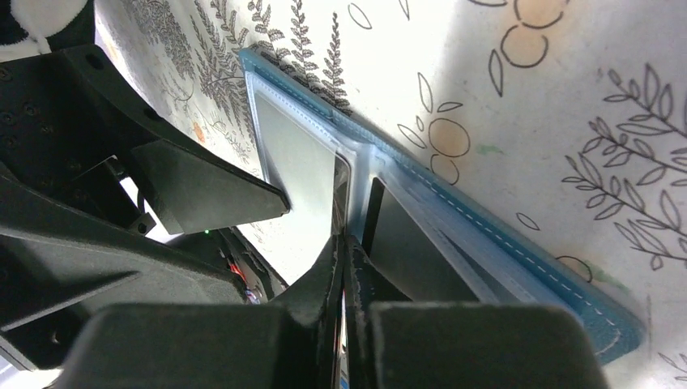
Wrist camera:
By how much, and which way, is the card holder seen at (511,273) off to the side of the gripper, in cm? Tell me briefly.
Estimate: 4.3 cm right.
